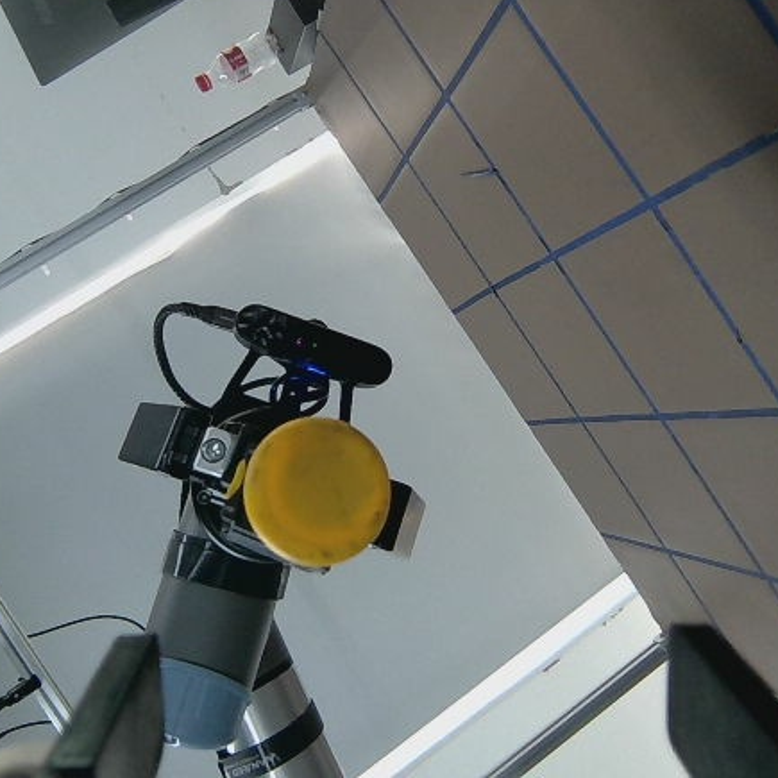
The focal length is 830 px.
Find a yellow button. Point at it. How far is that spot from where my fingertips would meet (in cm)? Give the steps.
Where the fingertips would meet: at (411, 654), depth ≈ 16.0 cm
Yellow button: at (315, 474), depth ≈ 23.2 cm
Forward = object depth − fingertip depth = 23.2 − 16.0 = 7.2 cm
Right of the fingertips ≈ -2.2 cm
Down from the fingertips ≈ -2.3 cm
Distance = √(forward² + right² + down²) = √(7.2² + (-2.2)² + (-2.3)²) = 7.9 cm
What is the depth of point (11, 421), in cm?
227.4
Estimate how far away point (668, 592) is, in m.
1.374
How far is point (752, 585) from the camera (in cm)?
108.1
